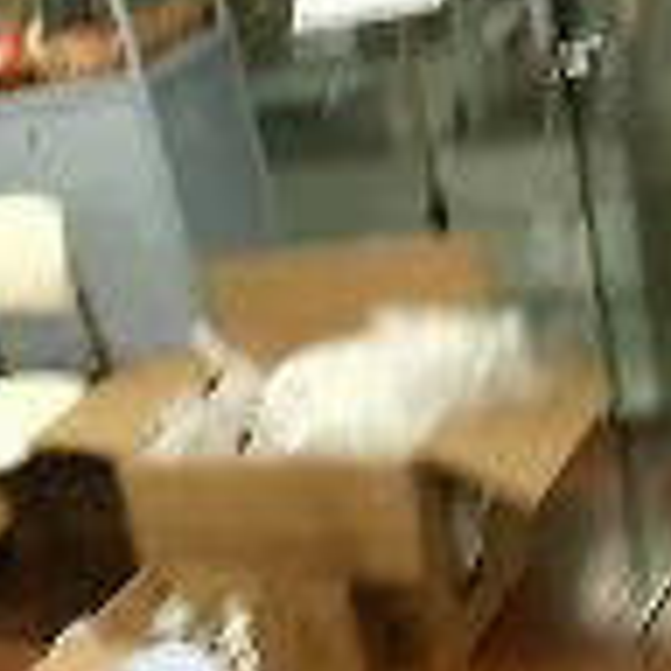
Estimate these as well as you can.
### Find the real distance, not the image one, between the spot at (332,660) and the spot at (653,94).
Around 1.23 m, point to point.

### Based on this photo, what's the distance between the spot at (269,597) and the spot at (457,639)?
I get 0.28 m.

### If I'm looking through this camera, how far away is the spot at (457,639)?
Its depth is about 2.34 m.

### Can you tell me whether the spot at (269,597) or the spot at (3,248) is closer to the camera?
The spot at (269,597), I think.

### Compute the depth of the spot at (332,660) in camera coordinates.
The spot at (332,660) sits about 2.30 m away.

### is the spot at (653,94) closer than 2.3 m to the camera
No.

